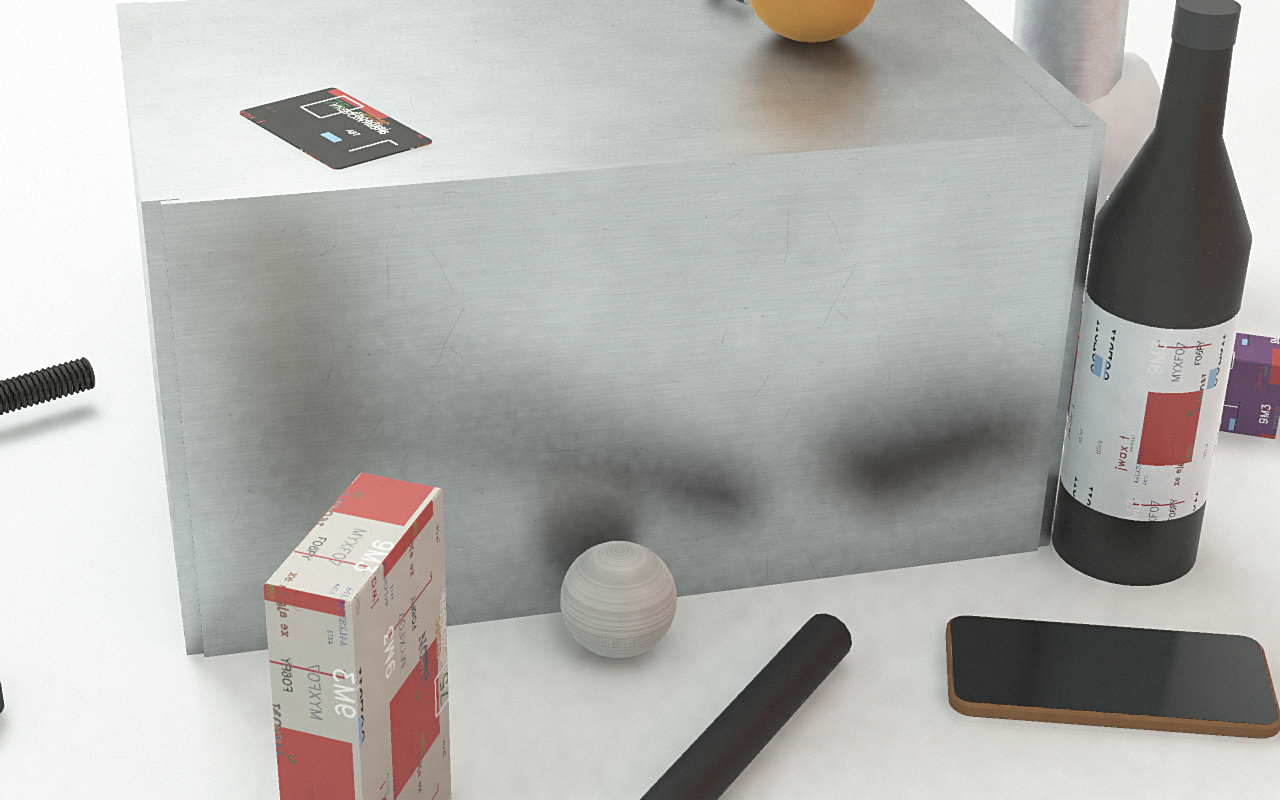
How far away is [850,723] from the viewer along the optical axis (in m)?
1.015

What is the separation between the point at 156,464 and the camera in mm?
1205

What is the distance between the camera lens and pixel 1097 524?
1111mm

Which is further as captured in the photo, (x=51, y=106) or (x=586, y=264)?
(x=51, y=106)

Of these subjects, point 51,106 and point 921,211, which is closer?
point 921,211

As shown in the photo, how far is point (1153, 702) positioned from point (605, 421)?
0.957ft

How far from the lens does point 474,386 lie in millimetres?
1013

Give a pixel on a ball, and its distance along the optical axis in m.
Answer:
(618, 599), 1.021 m

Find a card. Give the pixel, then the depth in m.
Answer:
(335, 128), 1.007 m

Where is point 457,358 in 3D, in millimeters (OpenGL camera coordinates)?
(-85, 19, -1004)

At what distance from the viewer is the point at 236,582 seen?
1.033m

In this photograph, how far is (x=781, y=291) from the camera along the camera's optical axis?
1.030 meters

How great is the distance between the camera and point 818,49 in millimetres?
1116

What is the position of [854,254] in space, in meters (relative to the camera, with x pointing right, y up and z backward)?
(0.102, 0.069, -1.030)

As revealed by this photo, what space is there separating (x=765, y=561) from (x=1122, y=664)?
0.608ft

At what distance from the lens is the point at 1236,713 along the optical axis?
1014mm

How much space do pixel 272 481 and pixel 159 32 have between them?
0.863 ft

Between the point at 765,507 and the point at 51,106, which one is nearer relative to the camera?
the point at 765,507

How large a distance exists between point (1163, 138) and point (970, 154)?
0.310 ft
